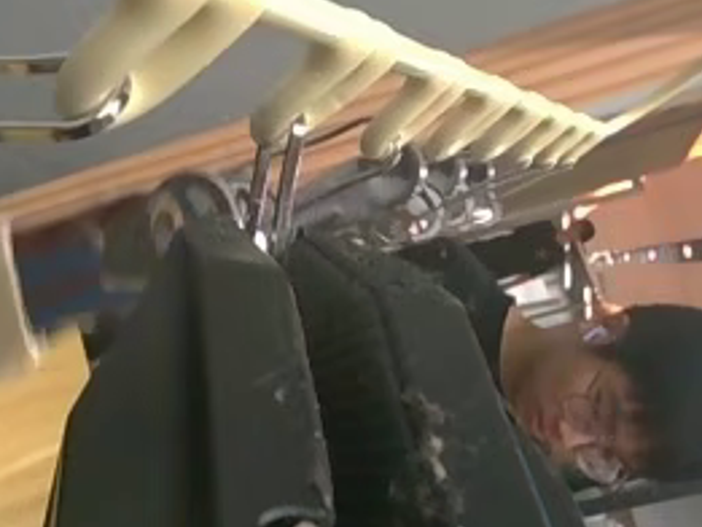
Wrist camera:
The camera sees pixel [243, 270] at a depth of 78 mm.
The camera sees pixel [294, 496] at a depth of 65 mm.
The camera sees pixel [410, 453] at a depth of 69 mm.
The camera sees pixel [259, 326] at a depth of 74 mm.
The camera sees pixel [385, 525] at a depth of 68 mm.
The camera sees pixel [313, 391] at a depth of 72 mm.
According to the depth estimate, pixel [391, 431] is 71 mm from the camera.
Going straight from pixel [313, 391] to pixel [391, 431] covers 6 mm.
